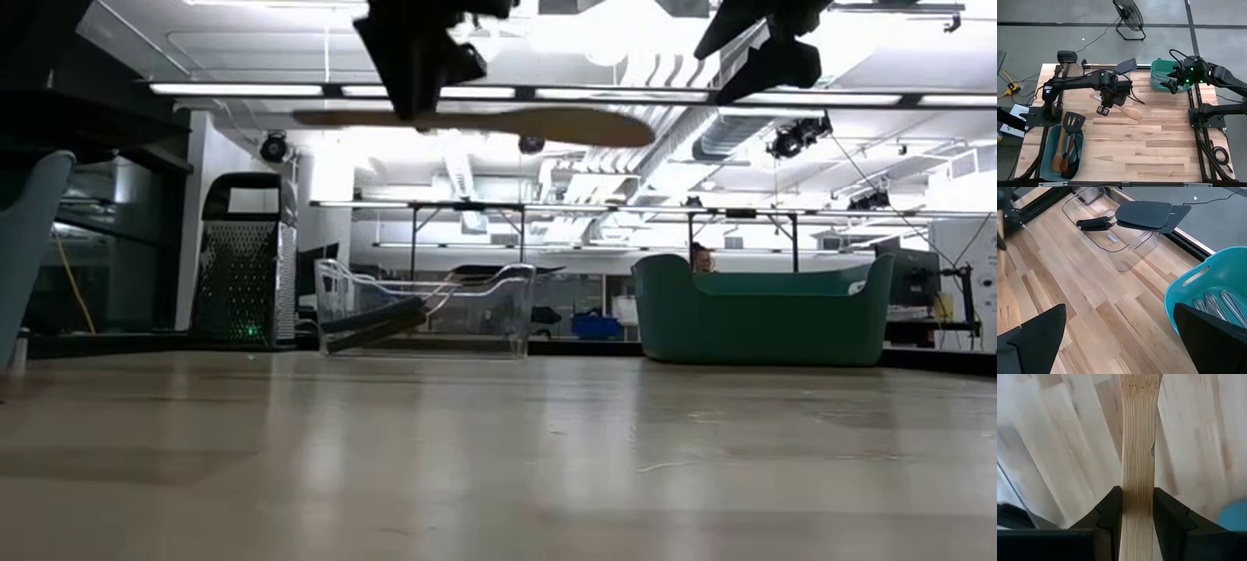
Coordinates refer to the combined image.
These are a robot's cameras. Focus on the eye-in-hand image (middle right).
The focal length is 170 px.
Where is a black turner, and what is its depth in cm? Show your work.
Location: (1146, 215)
Edge pixels: (1116, 211), (1182, 220)
Size in pixels = √((1182 − 1116)² + (220 − 211)²) = 67 px
Real size ≈ 15.0 cm
Distance from the camera = focal length × real size ÷ size in pixels = 170 × 15.0 ÷ 67 = 38.1 cm
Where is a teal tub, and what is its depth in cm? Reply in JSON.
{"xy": [1208, 286], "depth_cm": 36.3}
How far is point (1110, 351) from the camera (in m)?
0.37
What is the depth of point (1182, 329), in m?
0.10
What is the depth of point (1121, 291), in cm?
43.1
